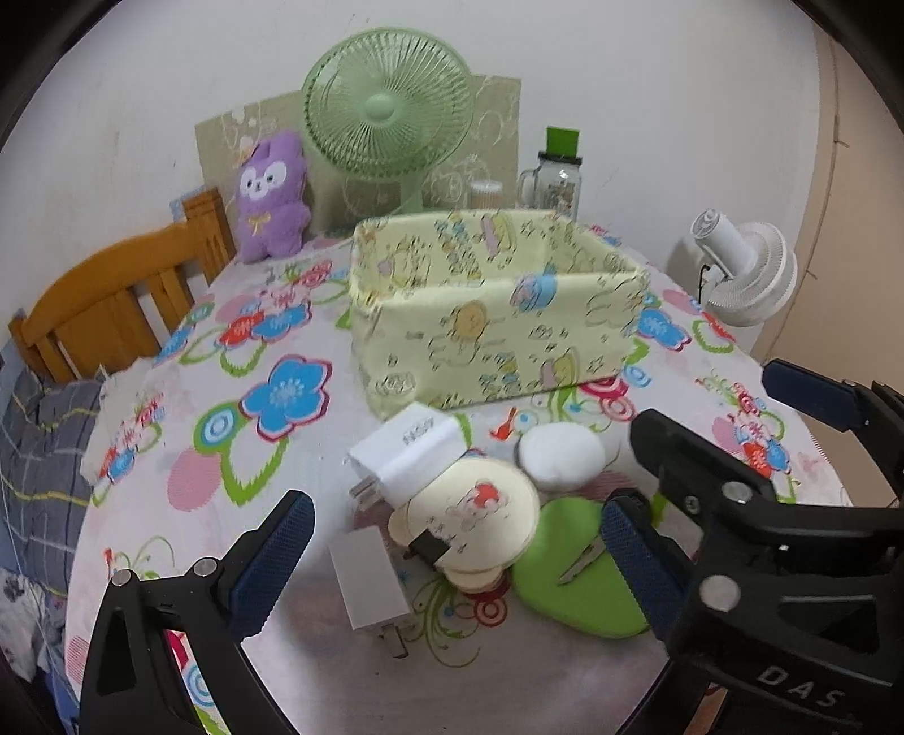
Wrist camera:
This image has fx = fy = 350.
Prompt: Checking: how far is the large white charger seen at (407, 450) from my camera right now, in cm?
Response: 19 cm

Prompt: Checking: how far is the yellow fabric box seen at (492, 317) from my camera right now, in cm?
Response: 19 cm

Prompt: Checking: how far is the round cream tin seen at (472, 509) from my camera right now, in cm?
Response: 18 cm

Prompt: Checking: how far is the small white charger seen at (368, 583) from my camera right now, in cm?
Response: 13 cm

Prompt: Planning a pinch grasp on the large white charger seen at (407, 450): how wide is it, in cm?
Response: 4 cm

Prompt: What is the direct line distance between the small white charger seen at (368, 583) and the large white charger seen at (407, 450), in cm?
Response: 8 cm

